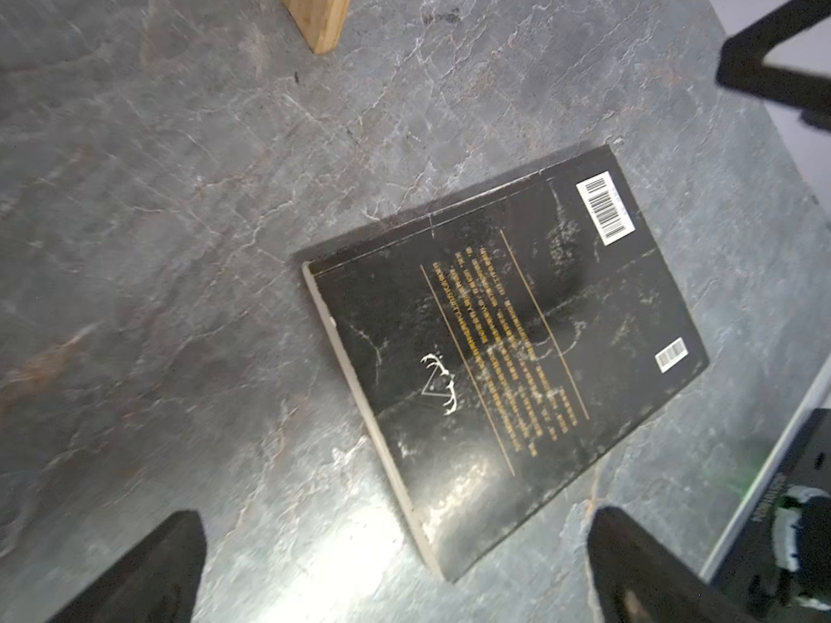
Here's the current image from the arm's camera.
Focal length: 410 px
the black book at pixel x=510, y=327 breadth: 14.6cm
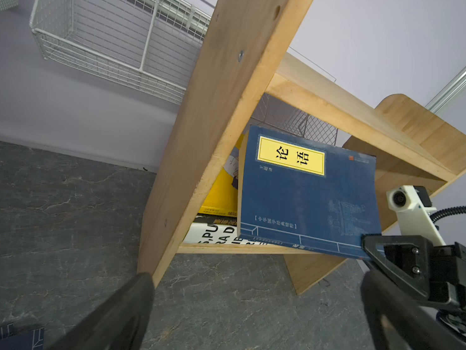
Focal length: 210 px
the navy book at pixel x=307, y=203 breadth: 13.0cm
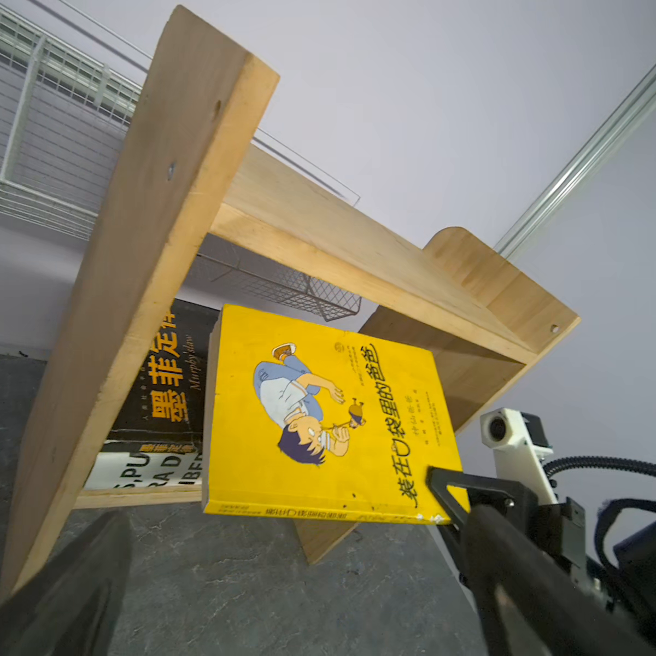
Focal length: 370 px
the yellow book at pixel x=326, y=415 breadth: 14.2cm
